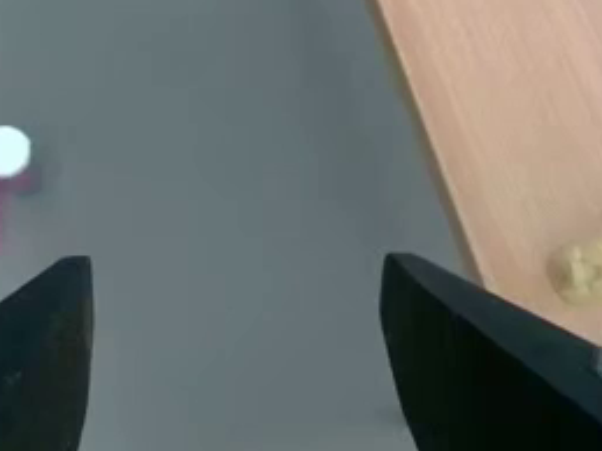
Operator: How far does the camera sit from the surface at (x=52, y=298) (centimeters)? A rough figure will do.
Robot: I'd say 9 cm.
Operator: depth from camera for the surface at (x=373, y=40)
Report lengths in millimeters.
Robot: 484 mm or so.
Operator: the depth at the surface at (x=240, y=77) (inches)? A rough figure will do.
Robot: Its depth is about 18 in.
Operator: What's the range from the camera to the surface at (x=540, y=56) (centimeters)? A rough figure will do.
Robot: Close to 33 cm.
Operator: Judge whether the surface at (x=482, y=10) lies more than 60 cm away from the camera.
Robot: nope
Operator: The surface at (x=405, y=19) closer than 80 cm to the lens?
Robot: yep
